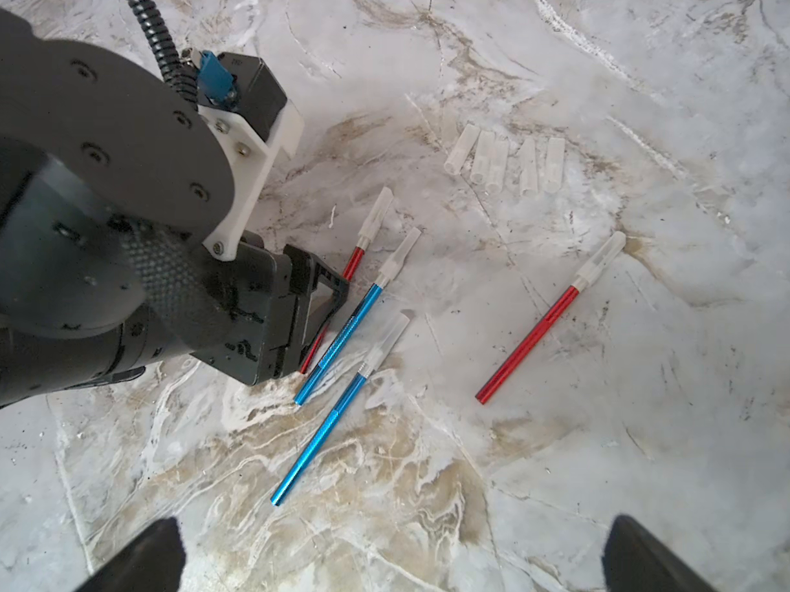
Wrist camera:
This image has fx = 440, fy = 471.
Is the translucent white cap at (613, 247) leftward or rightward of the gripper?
Right!
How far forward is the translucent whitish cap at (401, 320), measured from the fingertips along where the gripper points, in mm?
Approx. 203 millimeters.
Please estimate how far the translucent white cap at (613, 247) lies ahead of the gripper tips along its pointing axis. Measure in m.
Around 0.210 meters to go.
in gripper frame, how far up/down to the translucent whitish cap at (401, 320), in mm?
Move 63 millimeters down.
